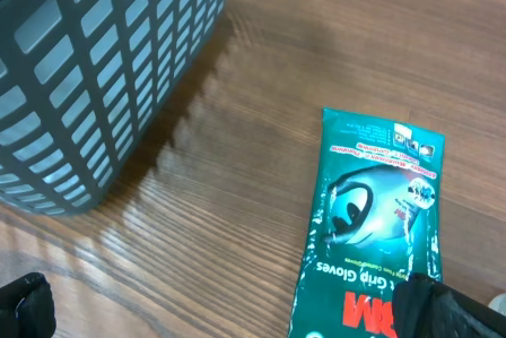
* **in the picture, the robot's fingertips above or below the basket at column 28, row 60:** below
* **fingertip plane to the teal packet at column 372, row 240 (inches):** 8
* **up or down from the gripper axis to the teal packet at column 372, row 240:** down
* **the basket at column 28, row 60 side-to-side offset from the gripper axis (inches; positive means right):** -4
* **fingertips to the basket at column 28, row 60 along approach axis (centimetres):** 10
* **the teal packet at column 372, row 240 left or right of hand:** right
